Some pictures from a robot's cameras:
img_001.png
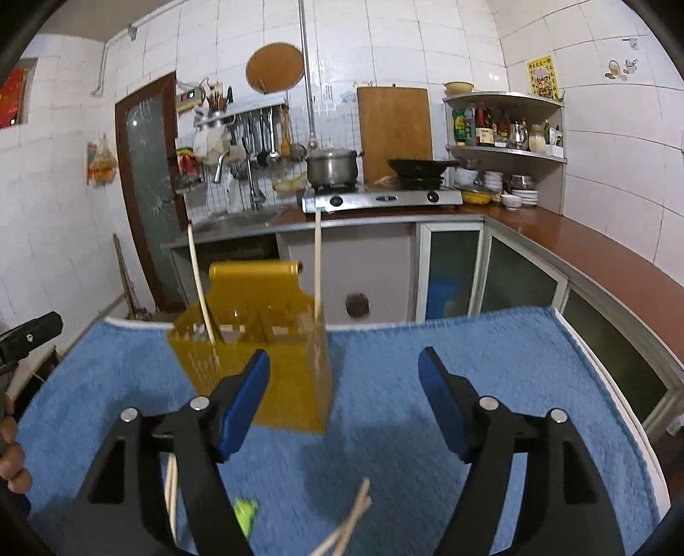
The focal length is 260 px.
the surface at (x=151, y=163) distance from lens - 1404 mm.
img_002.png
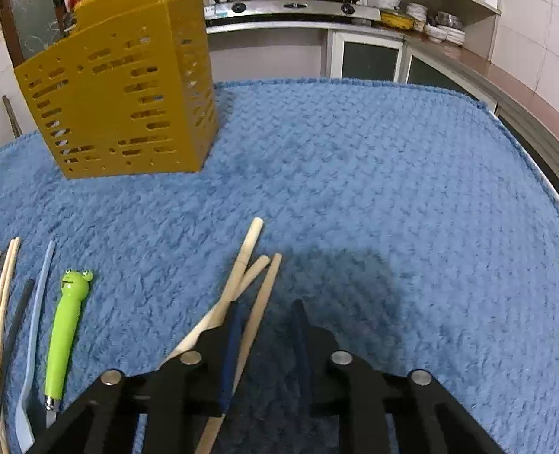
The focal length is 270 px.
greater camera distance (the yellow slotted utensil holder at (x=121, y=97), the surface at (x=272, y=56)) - The surface at (x=272, y=56).
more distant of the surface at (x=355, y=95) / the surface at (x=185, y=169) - The surface at (x=355, y=95).
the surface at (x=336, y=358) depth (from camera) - 75 mm.
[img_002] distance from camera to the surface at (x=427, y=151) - 220 mm.
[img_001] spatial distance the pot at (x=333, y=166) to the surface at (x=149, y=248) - 1664 mm.
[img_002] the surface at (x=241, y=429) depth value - 90 mm.
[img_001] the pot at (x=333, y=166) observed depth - 1112 mm.
